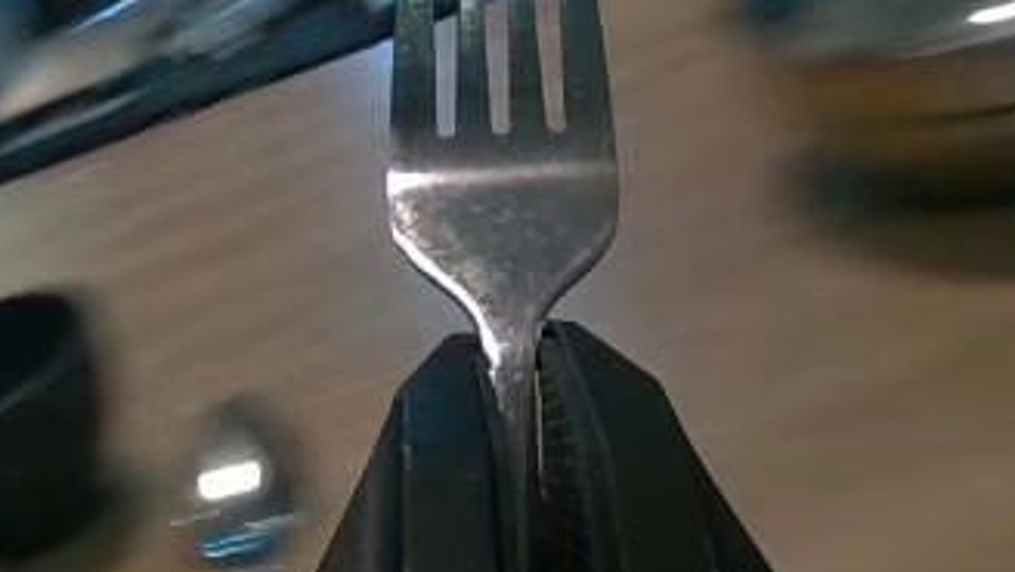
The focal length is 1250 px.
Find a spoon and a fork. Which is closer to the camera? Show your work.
Spoon: pixel (239, 514), depth ≈ 35.2 cm
Fork: pixel (502, 208), depth ≈ 12.0 cm
Comparison: 12.0 < 35.2
Answer: fork
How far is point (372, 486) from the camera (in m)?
0.085
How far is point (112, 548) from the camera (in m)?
0.379
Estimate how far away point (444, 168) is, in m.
0.126
